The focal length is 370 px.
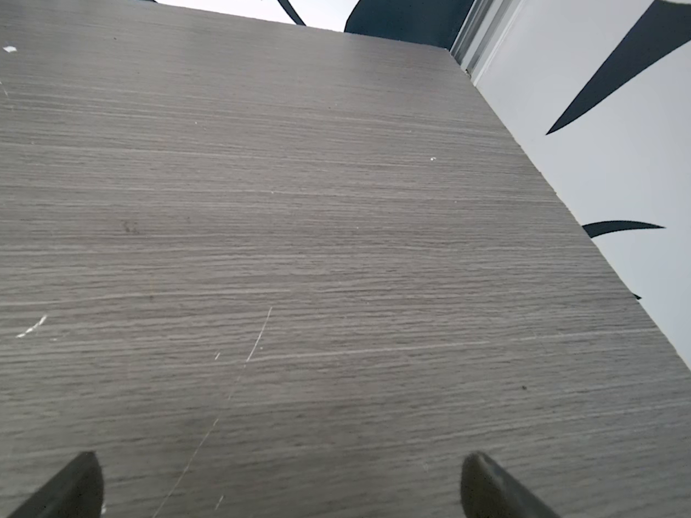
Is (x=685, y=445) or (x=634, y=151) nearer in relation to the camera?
(x=685, y=445)

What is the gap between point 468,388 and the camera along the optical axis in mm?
181

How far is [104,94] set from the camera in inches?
8.70

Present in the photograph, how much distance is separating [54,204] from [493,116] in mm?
354

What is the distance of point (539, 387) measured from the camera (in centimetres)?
19.7

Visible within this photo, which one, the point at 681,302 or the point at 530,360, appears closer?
the point at 530,360

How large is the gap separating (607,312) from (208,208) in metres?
0.243

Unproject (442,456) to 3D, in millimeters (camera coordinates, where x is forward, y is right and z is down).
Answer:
(157, 38, 75)

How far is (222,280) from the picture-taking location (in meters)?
0.168

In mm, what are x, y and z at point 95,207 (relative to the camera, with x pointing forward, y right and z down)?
(168, -126, -24)

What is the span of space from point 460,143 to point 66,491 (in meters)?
0.319

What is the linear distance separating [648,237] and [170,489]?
35.6cm

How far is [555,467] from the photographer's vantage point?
0.567ft

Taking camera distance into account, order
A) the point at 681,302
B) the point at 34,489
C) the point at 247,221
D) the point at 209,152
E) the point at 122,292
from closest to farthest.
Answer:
the point at 34,489 → the point at 122,292 → the point at 247,221 → the point at 209,152 → the point at 681,302

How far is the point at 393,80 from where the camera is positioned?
0.354 metres

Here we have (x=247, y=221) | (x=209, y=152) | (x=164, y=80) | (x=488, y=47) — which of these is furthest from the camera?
(x=488, y=47)

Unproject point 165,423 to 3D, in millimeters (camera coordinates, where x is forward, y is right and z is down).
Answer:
(127, -66, 56)

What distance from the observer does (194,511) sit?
116 mm

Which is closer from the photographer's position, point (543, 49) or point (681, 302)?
point (681, 302)

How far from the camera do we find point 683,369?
0.780 ft

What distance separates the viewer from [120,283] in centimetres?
15.0

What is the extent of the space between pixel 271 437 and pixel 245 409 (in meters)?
0.014

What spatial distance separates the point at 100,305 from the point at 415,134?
25.5cm
